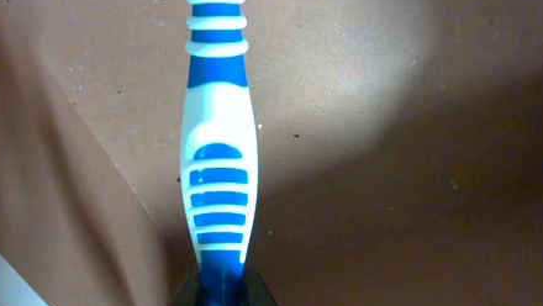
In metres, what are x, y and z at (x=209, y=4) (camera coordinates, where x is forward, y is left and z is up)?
(0.072, 0.011, 0.027)

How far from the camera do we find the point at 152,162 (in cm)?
17.8

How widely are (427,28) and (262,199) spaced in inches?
3.95

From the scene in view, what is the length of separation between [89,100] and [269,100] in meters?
0.08

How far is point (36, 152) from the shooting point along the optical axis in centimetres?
12.8

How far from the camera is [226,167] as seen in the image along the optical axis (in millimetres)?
78

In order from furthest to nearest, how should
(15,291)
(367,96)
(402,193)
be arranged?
1. (402,193)
2. (367,96)
3. (15,291)

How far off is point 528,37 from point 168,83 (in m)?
0.14

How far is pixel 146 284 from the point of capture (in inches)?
6.43

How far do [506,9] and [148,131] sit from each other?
15.0 cm

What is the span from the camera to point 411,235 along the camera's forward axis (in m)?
0.20

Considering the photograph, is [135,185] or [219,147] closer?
[219,147]

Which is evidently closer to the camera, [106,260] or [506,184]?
[106,260]

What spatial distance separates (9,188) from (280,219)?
4.80 inches

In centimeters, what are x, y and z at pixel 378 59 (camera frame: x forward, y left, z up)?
(16.7, -4.2, 3.8)

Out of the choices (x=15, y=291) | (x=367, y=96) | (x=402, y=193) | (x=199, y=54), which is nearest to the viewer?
(x=199, y=54)

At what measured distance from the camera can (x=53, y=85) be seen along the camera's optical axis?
15.4 cm

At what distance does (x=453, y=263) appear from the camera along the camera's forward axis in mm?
180

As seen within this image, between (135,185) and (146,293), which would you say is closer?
(146,293)

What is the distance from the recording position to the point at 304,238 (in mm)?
204

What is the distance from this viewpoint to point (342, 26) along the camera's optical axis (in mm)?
159

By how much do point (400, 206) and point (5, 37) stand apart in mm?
185

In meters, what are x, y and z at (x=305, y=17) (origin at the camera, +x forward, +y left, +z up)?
(0.156, -0.013, 0.052)
